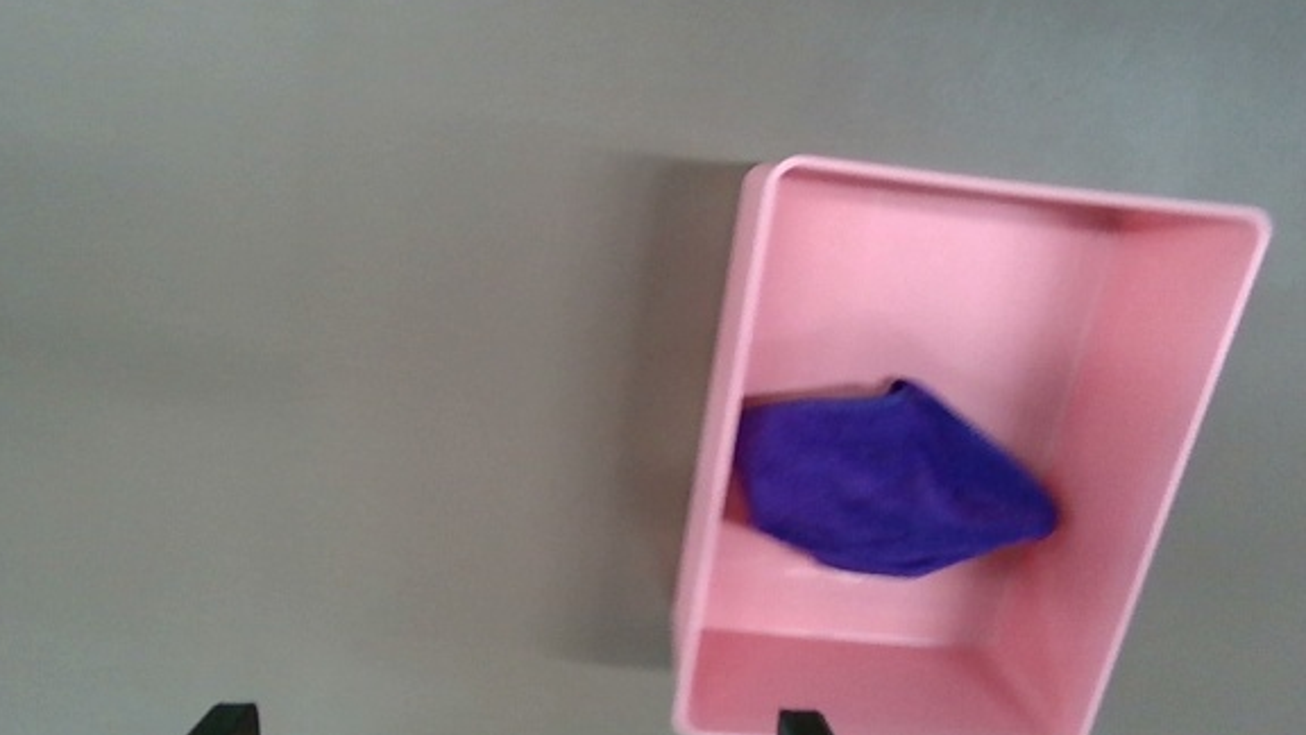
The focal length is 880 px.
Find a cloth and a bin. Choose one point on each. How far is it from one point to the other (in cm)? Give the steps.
Cloth: pixel (889, 479), depth: about 52.0 cm
Bin: pixel (944, 668), depth: about 58.1 cm
Offset in the image plane: about 14.3 cm
Depth offset = 58.1 - 52.0 = 6.1 cm
Total distance = sqrt(offset in the image plane^2 + depth offset^2) = sqrt(14.3^2 + 6.1^2) = 15.5 cm
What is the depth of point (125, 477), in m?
0.546
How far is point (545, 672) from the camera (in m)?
0.603
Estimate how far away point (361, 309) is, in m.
0.514
